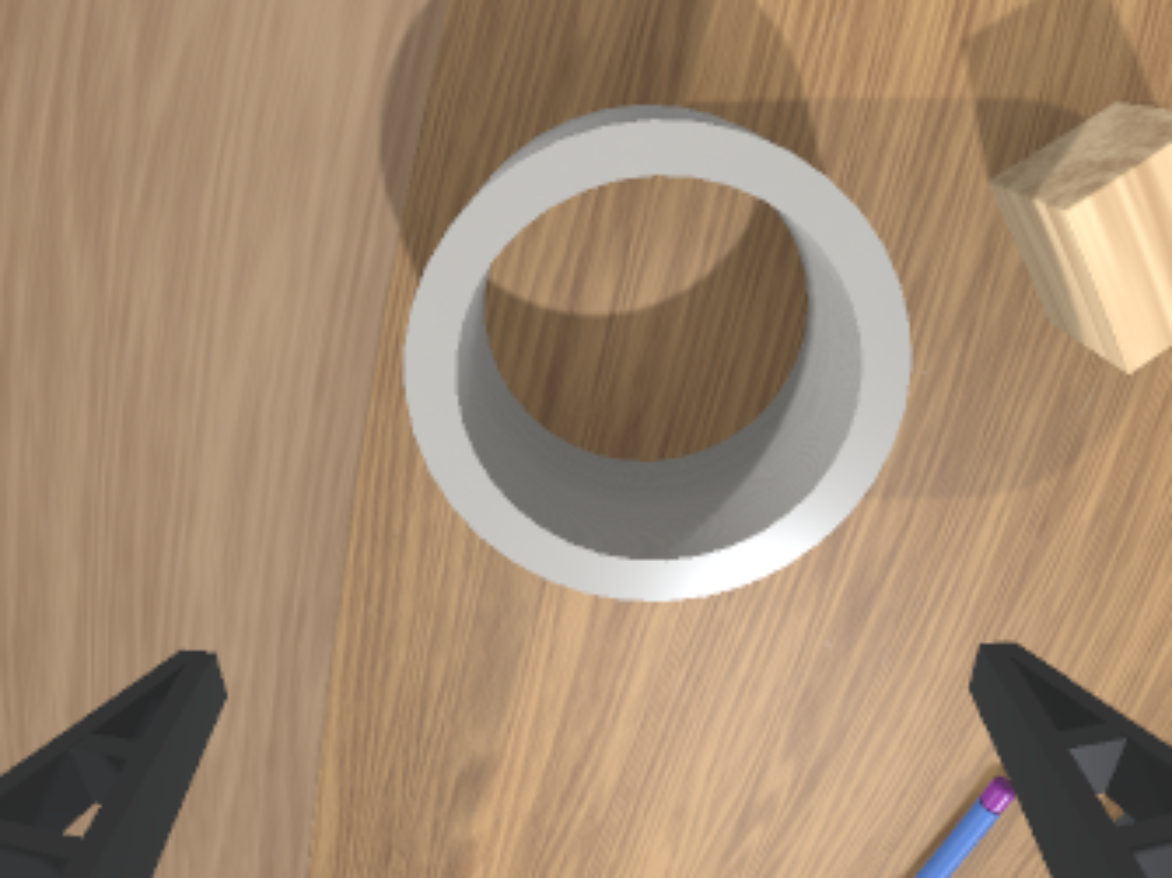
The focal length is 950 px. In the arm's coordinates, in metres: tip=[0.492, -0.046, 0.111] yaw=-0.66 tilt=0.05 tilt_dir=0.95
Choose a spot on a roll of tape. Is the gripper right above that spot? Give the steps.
Roll of tape: at (687, 498)
Spot straight below the gripper: (595, 306)
Error right in the picture ≈ 0.019 m
Error up in the picture ≈ -0.038 m
Picture right, in the arm's axes = (cos(yaw), sin(yaw)) = (cos(-0.66), sin(-0.66)) = (0.790, -0.613)
Picture up, in the arm's axes = (-sin(yaw), cos(yaw)) = (0.613, 0.790)
Move = error right × picture right + error up × picture up = 0.019 × (0.790, -0.613) + (-0.038) × (0.613, 0.790) = (-0.008, -0.042) m
Goal = tip + move = (0.492, -0.046) + (-0.008, -0.042) = (0.484, -0.088) m
Distance to move = √((-0.008)² + (-0.042)²) = 0.043 m
Lined up (within 0.02 m)? 0.043 ≥ 0.02, so no
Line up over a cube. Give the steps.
Cube: at (1131, 229)
Spot straight below the gripper: (595, 306)
Error right in the picture ≈ 0.110 m
Error up in the picture ≈ 0.027 m
Picture right, in the arm's axes = (cos(yaw), sin(yaw)) = (cos(-0.66), sin(-0.66)) = (0.790, -0.613)
Picture up, in the arm's axes = (-sin(yaw), cos(yaw)) = (0.613, 0.790)
Move = error right × picture right + error up × picture up = 0.110 × (0.790, -0.613) + 0.027 × (0.613, 0.790) = (0.103, -0.046) m
Goal = tip + move = (0.492, -0.046) + (0.103, -0.046) = (0.595, -0.092) m
Distance to move = √(0.103² + (-0.046)²) = 0.113 m
Lined up before the move (within 0.02 m)? 0.113 ≥ 0.02, so no
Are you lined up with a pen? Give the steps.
Pen: at (946, 858)
Spot straight below the gripper: (595, 306)
Error right in the picture ≈ 0.114 m
Error up in the picture ≈ -0.186 m
Picture right, in the arm's axes = (cos(yaw), sin(yaw)) = (cos(-0.66), sin(-0.66)) = (0.790, -0.613)
Picture up, in the arm's axes = (-sin(yaw), cos(yaw)) = (0.613, 0.790)
Move = error right × picture right + error up × picture up = 0.114 × (0.790, -0.613) + (-0.186) × (0.613, 0.790) = (-0.024, -0.217) m
Goal = tip + move = (0.492, -0.046) + (-0.024, -0.217) = (0.468, -0.263) m
Distance to move = √((-0.024)² + (-0.217)²) = 0.218 m
Lined up (within 0.02 m)? 0.218 ≥ 0.02, so no
